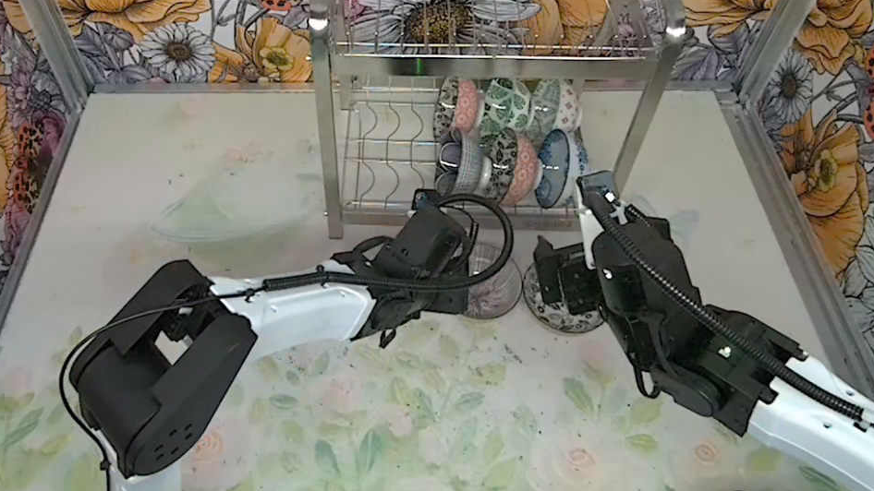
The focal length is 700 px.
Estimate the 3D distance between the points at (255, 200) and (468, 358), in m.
0.399
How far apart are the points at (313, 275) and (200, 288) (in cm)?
11.9
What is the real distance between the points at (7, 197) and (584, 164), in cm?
83.8
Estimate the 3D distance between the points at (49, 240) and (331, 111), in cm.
50.1
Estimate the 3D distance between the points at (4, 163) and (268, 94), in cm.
42.7
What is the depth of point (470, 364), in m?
0.915
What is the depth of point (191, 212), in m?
1.067
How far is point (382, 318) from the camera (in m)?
0.679
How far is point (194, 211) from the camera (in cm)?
106.6
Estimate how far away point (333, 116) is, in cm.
84.9
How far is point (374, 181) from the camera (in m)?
1.051
